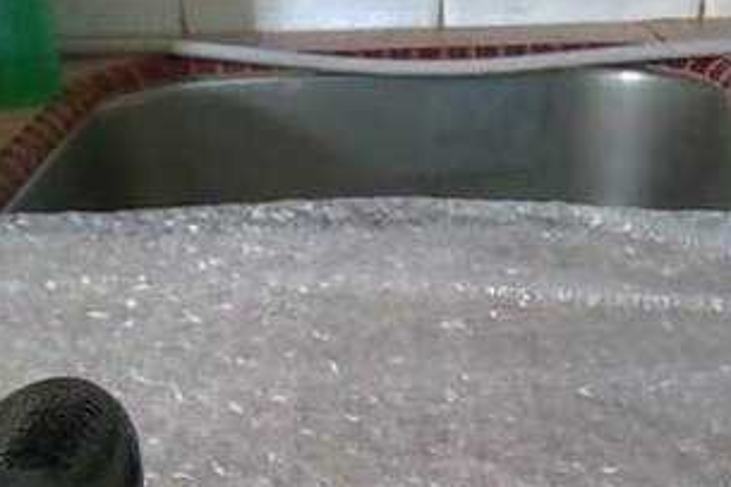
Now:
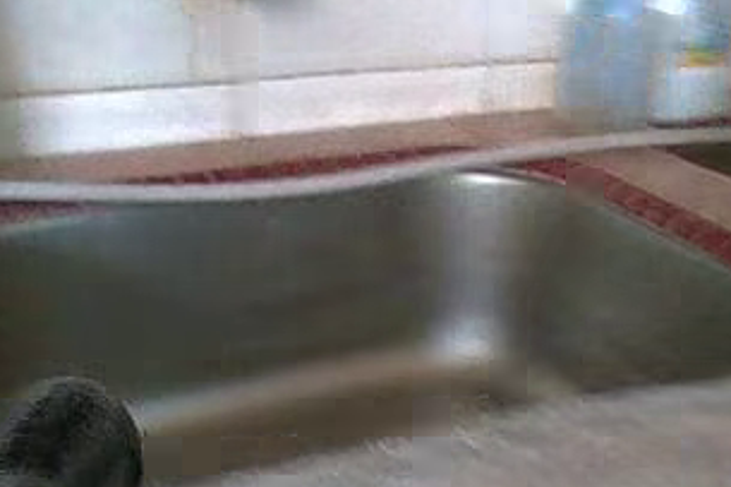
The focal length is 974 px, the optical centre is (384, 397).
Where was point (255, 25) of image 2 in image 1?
out of view
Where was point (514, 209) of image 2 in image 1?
[667, 106]
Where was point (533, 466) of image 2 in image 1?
[362, 231]
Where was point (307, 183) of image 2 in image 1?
[468, 65]
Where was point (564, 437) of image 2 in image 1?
[409, 219]
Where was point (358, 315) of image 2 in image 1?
[512, 196]
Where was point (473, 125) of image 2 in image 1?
[663, 26]
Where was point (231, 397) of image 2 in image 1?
hidden
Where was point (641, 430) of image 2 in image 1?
[476, 223]
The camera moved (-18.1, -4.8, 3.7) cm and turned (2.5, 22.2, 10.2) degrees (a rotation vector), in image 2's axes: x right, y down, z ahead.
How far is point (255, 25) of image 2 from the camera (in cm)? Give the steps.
Same point in image 1: out of view, so can't triangulate
Depth: about 61.3 cm
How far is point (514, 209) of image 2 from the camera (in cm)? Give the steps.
Same point in image 1: (667, 106)
Lens distortion: small
Without the rotation = (667, 106) rotated by (-2.5, -22.2, -10.2) degrees = (233, 148)
Parallax in x = 233 - 514 = -281 px
Pixels from centre = 233 - 384 = -151 px
Depth = (focal length * move right - pixels from centre * move ahead) / parallax = (974 * (-18.1) - (-151) * 3.7) / (-281) = (-17629.4 - (-558.7)) / (-281) = -17070.7 / (-281) = 60.7 cm
